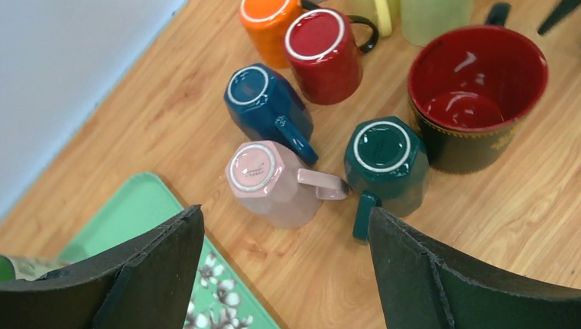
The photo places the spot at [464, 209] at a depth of 34.6 centimetres.
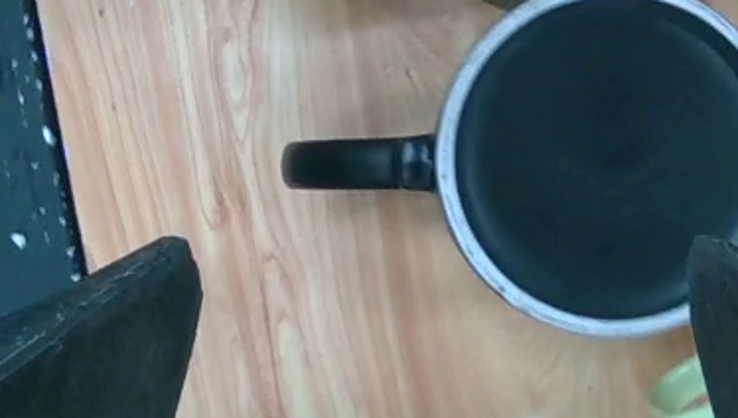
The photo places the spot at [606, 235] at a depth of 23.7 centimetres.
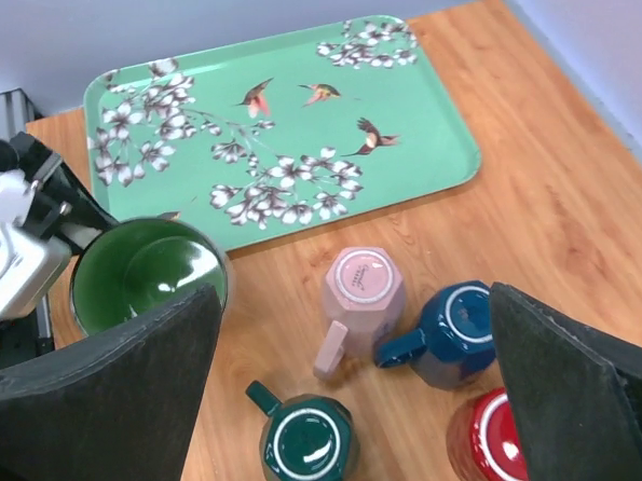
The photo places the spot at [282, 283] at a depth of 50.5 centimetres.
